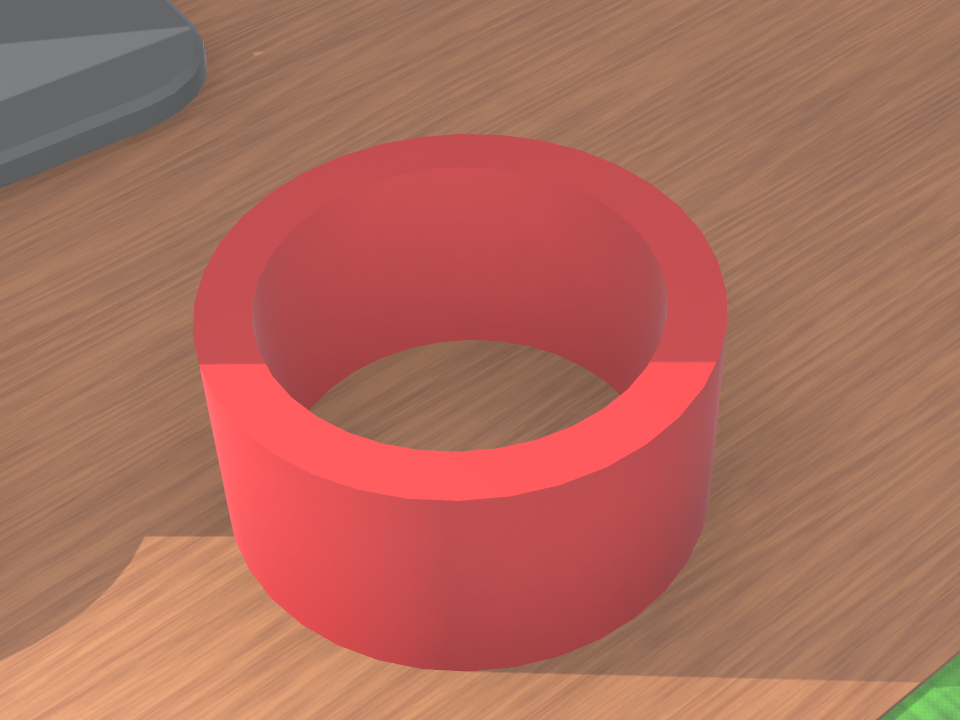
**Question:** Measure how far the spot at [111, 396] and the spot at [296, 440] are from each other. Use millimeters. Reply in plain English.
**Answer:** The distance from the spot at [111, 396] to the spot at [296, 440] is 90 mm.

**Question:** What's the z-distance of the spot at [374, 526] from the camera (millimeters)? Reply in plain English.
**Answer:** From the viewpoint of this photo, the spot at [374, 526] is 290 mm away.

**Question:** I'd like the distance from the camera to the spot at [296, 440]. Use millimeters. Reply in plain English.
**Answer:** Looking through the camera, the spot at [296, 440] is about 292 mm away.

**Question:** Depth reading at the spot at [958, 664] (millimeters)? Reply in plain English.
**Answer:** The distance from the camera to the spot at [958, 664] is 316 mm.

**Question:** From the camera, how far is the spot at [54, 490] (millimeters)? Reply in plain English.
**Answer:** The depth at the spot at [54, 490] is 350 mm.

